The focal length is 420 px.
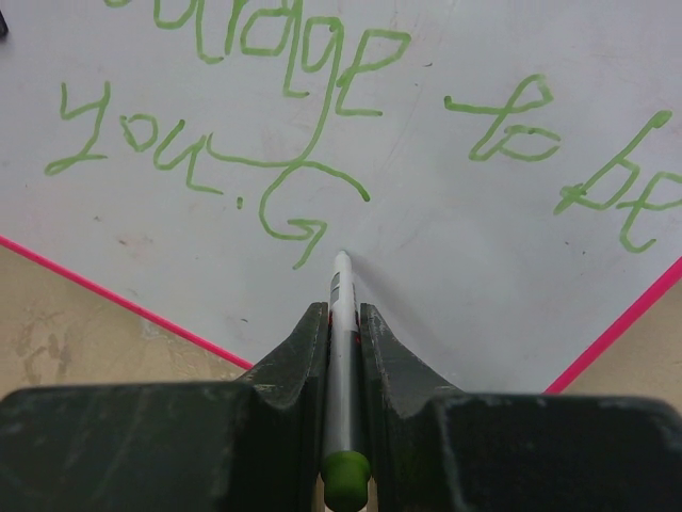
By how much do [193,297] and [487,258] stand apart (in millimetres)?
162

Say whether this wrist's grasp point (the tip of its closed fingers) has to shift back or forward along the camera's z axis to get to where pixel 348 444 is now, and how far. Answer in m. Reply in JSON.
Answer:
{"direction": "back", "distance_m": 0.065}

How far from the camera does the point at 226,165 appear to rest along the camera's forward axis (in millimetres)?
200

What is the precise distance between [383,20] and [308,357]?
0.131m

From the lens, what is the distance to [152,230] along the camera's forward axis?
0.741ft

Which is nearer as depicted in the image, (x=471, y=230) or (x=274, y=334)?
(x=471, y=230)

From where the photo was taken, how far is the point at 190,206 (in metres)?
0.214

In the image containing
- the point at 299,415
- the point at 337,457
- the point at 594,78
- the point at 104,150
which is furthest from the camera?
the point at 104,150

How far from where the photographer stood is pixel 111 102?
0.197 meters

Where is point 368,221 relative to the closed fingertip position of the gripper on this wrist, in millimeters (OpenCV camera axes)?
(10, -37, 47)

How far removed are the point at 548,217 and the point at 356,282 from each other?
3.67 inches

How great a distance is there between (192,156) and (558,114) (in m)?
0.162

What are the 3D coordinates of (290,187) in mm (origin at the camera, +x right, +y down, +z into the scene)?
(-28, -36, 197)

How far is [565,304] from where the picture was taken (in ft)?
0.638

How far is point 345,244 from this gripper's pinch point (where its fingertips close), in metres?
0.061

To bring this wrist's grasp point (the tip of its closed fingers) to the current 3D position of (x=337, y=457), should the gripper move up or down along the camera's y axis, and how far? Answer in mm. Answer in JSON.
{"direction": "down", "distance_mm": 20}

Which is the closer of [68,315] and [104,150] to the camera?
[104,150]

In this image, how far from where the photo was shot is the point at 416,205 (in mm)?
188

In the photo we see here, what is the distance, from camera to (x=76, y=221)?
0.767ft

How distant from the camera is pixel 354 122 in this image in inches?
6.98

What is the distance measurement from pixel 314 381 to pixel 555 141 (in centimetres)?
14.0

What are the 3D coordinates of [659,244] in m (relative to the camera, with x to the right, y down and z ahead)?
(0.130, -0.008, 0.174)

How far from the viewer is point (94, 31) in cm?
18.2

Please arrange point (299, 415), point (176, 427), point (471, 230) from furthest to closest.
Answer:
point (471, 230)
point (299, 415)
point (176, 427)

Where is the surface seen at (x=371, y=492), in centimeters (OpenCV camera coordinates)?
(0.4, 4.2, 7.7)

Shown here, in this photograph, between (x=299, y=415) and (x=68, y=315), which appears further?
(x=68, y=315)
